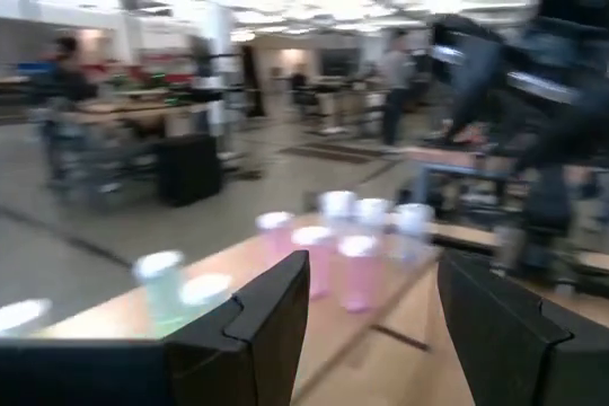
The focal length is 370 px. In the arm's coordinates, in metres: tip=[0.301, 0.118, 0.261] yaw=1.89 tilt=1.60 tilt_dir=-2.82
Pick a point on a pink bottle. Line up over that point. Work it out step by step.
Pink bottle: pixel (359, 247)
Going straight down, the gripper lands: below the image
Gap right in the image ≈ 0.000 m
Gap up in the image ≈ 0.180 m
Image right, in the arm's axes = (cos(yaw), sin(yaw)) = (cos(1.89), sin(1.89)) = (-0.314, 0.949)
Image up, in the arm's axes = (-sin(yaw), cos(yaw)) = (-0.949, -0.314)
Move = gap right * image right + gap up * image up = 0.000 * (-0.314, 0.949) + 0.180 * (-0.949, -0.314) = (-0.171, -0.057) m
New position = tip + move = (0.301, 0.118) + (-0.171, -0.057) = (0.130, 0.061) m
Length of the move = sqrt((-0.171)^2 + (-0.057)^2) = 0.180 m
Already lined up (within 0.02 m)? 0.180 >= 0.02, so no
